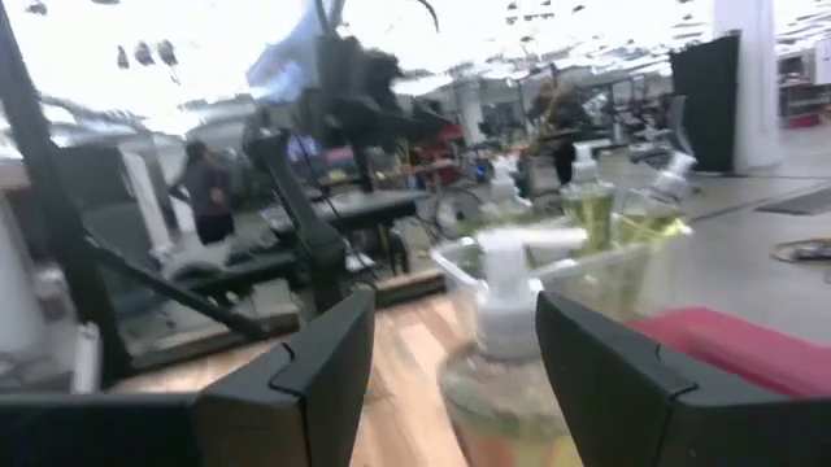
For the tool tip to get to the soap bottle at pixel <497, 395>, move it 0.7 inches right, 2.0 inches down and 1.0 inches forward.
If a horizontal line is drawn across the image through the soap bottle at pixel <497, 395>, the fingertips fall above it.
